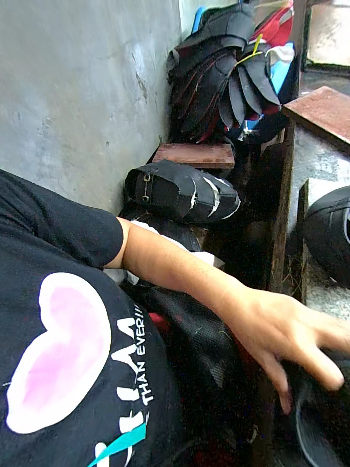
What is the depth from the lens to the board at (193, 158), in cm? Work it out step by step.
Opposite edges: (153, 156), (234, 156)
Real size parallel to the image plane ≈ 29.6 cm
Size in pixels = 234 − 153 = 81 px
Focal length ≈ 200 px
Depth = focal length × real size ÷ size in pixels = 200 × 29.6 ÷ 81 = 73.1 cm
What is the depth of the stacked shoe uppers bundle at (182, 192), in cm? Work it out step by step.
Opposite edges: (127, 174), (237, 211)
Real size parallel to the image plane ≈ 33.2 cm
Size in pixels = √((237 − 127)² + (211 − 174)²) = 116 px
Depth = focal length × real size ÷ size in pixels = 200 × 33.2 ÷ 116 = 57.2 cm
